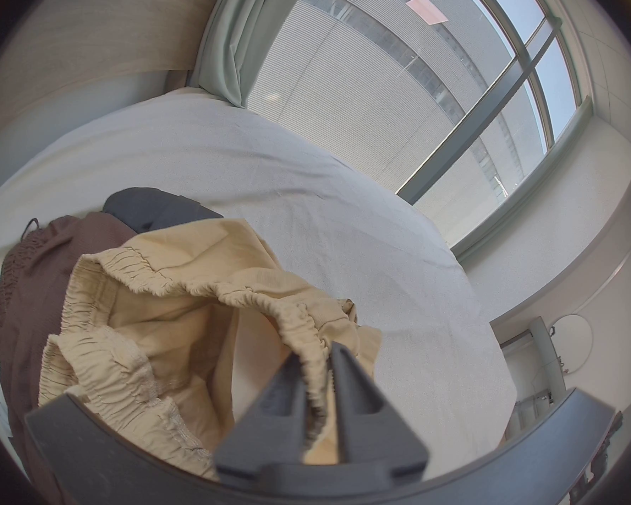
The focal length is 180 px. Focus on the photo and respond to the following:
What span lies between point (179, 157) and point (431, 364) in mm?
685

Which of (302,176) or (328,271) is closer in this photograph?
(328,271)

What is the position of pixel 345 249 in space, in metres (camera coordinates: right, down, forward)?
(0.066, -0.007, 0.409)

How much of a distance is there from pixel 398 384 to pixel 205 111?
3.003ft

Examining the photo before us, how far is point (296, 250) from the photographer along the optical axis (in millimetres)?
322

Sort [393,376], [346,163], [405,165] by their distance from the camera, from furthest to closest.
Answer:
[405,165]
[346,163]
[393,376]

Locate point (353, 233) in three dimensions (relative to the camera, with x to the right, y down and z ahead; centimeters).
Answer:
(10.0, -5.0, 47.7)

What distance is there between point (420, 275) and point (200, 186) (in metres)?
0.65

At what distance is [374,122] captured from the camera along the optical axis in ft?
3.20

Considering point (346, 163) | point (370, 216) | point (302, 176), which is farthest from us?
point (346, 163)

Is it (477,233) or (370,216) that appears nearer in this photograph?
(370,216)

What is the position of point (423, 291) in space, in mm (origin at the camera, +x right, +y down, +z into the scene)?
(327, 120, 503)

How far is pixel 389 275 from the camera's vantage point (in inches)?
17.54

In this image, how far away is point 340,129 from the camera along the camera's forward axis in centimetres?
99.7

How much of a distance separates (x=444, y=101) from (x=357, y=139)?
69.2 centimetres

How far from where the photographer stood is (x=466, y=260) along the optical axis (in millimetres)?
1670

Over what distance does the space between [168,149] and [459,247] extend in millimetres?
2271

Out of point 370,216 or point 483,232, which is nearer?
point 370,216

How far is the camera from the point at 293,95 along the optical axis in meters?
0.82

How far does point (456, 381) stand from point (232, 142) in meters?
0.87

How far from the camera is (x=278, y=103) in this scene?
0.84 metres

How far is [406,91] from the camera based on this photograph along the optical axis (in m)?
0.82

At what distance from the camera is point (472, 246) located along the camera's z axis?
1.58 metres
